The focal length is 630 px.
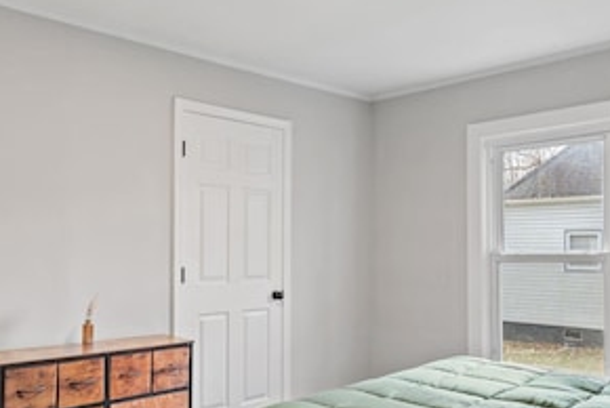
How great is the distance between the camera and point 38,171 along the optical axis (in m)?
3.19

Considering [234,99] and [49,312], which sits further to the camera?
[234,99]

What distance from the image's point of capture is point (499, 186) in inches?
177

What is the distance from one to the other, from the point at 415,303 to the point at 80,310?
252 cm

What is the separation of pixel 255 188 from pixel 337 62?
99 cm

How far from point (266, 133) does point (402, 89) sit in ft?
3.92

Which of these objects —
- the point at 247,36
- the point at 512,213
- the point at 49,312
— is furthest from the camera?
the point at 512,213

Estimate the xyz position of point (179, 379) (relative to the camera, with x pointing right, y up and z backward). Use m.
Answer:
(-0.68, -0.95, -3.28)

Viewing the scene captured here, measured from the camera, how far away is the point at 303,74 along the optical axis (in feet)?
14.9

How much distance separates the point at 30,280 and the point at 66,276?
20 cm

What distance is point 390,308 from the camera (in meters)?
4.94

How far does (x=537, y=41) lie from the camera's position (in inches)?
152

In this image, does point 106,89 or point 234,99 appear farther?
point 234,99

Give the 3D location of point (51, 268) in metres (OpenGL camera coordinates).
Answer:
(-1.33, -0.34, -3.19)

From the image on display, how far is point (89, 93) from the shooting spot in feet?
11.3

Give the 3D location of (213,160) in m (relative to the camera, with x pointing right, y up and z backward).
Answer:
(-0.60, 0.27, -4.05)

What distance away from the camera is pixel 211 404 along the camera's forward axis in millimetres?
3902

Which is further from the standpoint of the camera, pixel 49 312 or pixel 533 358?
pixel 533 358

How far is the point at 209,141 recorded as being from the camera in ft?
13.2

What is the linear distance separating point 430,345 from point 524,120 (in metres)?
1.71

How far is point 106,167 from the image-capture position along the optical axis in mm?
3478

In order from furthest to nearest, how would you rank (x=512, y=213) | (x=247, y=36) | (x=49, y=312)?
(x=512, y=213) → (x=247, y=36) → (x=49, y=312)

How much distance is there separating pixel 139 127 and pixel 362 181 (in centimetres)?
203
